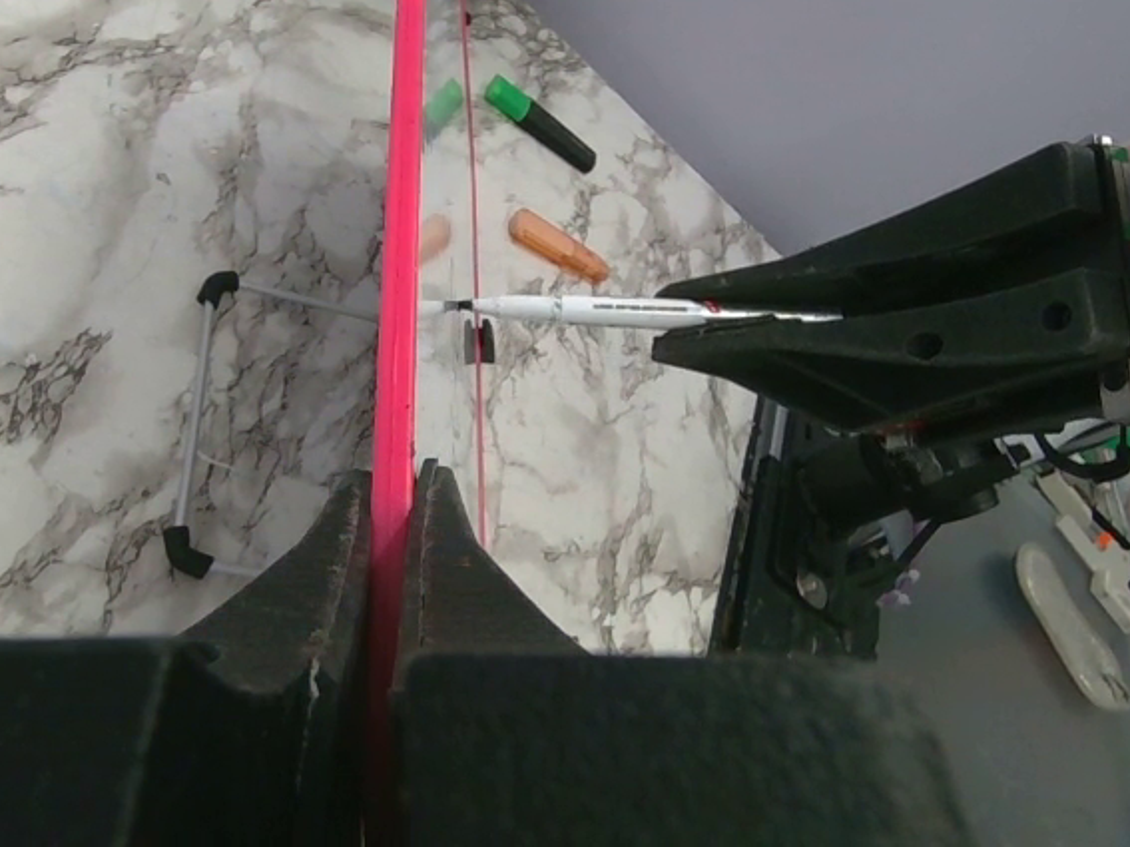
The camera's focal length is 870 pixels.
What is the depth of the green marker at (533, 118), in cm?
69.7
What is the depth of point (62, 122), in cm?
42.7
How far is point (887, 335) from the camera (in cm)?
25.0
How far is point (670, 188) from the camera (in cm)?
76.8
